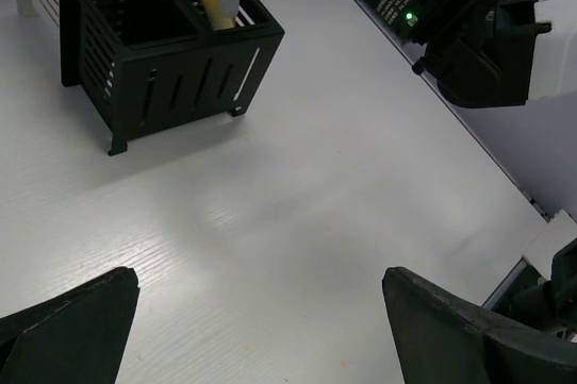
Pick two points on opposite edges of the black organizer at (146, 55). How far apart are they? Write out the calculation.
Actual size ≈ 22.1 cm
Edge pixels: (62, 65), (273, 54)
Size in pixels = √((273 − 62)² + (65 − 54)²) = 211 px
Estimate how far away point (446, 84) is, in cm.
31.2
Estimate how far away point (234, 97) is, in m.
0.489
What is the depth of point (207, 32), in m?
0.387
